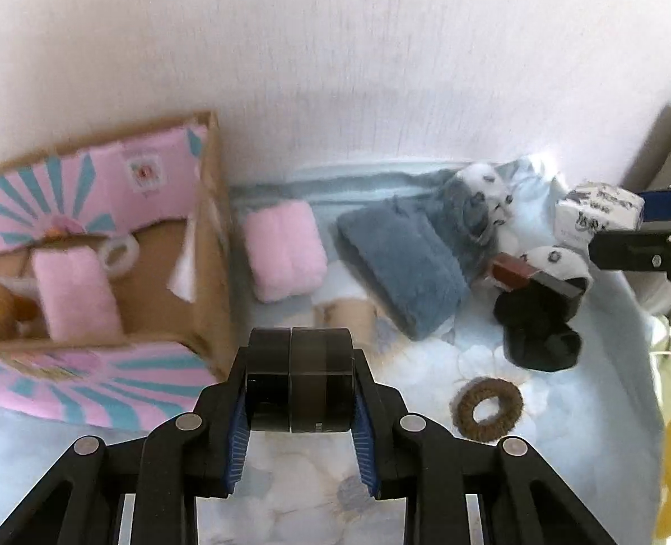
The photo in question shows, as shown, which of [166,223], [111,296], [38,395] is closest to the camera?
[38,395]

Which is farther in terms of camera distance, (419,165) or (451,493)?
(419,165)

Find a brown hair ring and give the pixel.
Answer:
(489, 409)

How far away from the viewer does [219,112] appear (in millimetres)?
232

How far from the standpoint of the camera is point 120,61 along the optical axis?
0.173 m

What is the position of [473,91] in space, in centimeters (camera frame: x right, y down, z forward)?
(13.0, -16.7, 26.8)

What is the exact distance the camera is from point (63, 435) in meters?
0.169

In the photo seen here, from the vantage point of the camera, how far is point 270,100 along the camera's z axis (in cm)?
23.9

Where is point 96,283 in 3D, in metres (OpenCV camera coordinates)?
(-0.160, 0.005, 0.192)

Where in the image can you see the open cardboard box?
(211,243)

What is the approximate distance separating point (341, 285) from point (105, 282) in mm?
174

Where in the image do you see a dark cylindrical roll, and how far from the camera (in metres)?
(299, 377), 0.100 metres

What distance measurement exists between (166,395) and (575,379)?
29.5 centimetres

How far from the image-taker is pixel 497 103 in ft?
0.919

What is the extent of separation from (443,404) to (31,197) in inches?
14.41

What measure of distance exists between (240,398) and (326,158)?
0.247m

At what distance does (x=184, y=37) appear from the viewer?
0.589 feet

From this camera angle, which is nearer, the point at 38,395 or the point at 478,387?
the point at 38,395

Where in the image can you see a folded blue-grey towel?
(405, 265)

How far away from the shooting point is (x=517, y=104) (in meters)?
0.282

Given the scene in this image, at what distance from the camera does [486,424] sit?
0.202 meters
